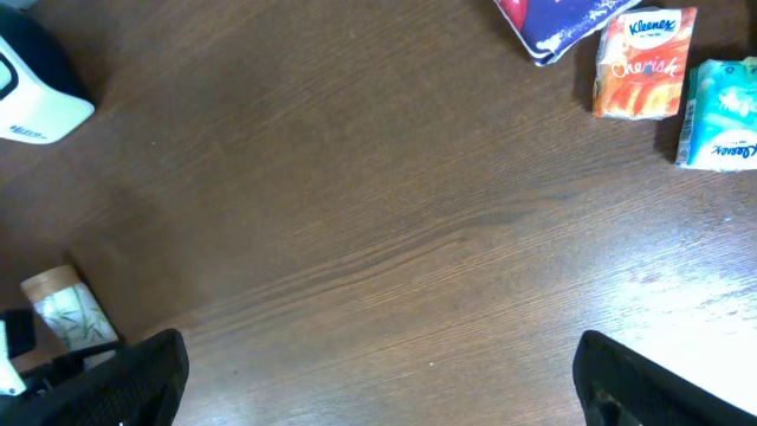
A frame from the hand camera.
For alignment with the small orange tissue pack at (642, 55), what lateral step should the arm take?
I'd say 7.6 in right.
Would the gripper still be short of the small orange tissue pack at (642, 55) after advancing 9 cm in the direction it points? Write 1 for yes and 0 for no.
1
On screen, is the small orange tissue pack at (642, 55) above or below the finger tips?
The small orange tissue pack at (642, 55) appears above the finger tips in the image.
